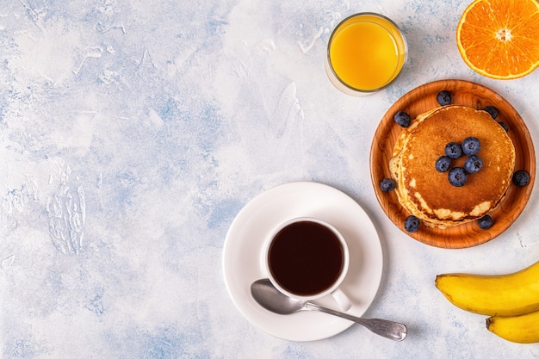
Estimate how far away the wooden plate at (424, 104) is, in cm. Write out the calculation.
Edge pixels: (452, 78), (452, 248)
True size ≈ 15.8 cm
Apparent size = 248 - 78 = 170 px
Focal length ≈ 1050 px
Distance from the camera = focal length × true size / apparent size = 1050 × 15.8 / 170 = 97.6 cm
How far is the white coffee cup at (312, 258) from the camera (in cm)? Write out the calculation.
Edge pixels: (307, 217), (307, 301)
True size ≈ 7.7 cm
Apparent size = 301 - 217 = 84 px
Distance from the camera = focal length × true size / apparent size = 1050 × 7.7 / 84 = 96.2 cm
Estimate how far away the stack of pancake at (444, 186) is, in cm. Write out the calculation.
Edge pixels: (389, 164), (515, 164)
True size ≈ 11.4 cm
Apparent size = 515 - 389 = 126 px
Distance from the camera = focal length × true size / apparent size = 1050 × 11.4 / 126 = 95.0 cm
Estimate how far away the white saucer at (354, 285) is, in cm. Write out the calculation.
Edge pixels: (221, 261), (383, 261)
True size ≈ 15.1 cm
Apparent size = 383 - 221 = 162 px
Distance from the camera = focal length × true size / apparent size = 1050 × 15.1 / 162 = 97.9 cm
